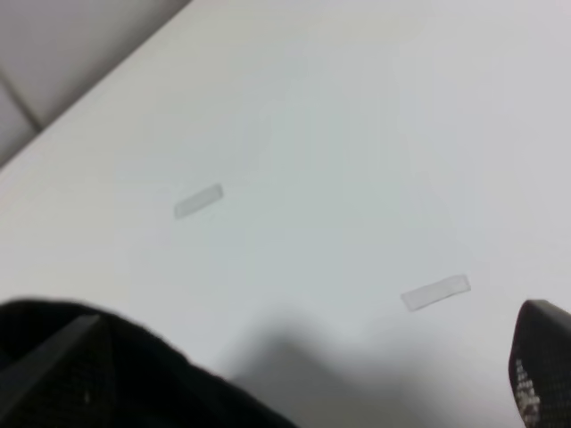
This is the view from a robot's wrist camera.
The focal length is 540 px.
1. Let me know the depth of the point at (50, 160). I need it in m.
0.391 m.
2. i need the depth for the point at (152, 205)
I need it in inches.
13.1 in.
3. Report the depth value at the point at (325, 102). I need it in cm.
35.6 cm.
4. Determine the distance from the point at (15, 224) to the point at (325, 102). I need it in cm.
21.6 cm.
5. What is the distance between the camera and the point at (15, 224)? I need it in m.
0.355 m.
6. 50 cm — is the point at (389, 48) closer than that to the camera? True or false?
True.
